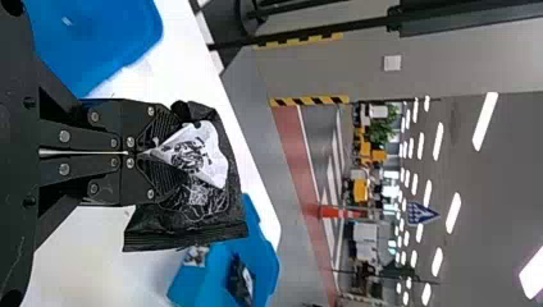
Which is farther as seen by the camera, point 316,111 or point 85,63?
point 316,111

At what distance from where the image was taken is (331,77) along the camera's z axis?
2469 mm

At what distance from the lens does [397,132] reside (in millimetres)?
9296

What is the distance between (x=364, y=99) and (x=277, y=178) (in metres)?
1.290

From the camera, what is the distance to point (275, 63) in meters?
2.539

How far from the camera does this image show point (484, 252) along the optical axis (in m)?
4.320

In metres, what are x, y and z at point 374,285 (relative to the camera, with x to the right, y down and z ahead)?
(2.805, 3.655, 7.517)

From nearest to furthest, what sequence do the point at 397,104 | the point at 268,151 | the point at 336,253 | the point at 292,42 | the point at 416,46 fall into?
the point at 416,46, the point at 292,42, the point at 268,151, the point at 336,253, the point at 397,104

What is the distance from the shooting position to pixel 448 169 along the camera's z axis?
5851mm

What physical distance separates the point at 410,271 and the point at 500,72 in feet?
21.115

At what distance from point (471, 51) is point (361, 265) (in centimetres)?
710.3

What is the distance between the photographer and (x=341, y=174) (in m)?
7.875

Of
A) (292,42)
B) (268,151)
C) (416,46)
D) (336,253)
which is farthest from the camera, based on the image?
(336,253)

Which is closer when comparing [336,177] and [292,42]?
[292,42]

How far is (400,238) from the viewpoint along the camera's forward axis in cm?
782.7

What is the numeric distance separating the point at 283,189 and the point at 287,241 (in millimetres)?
719

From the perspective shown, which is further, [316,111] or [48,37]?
[316,111]

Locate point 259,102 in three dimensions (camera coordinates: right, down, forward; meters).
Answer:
(-0.120, -0.478, 2.670)

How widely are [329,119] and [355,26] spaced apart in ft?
15.668

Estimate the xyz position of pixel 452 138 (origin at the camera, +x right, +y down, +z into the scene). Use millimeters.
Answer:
(3773, -287, 5736)

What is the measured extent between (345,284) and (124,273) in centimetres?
819.9

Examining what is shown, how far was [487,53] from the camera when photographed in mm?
1998

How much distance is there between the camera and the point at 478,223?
4.577 meters
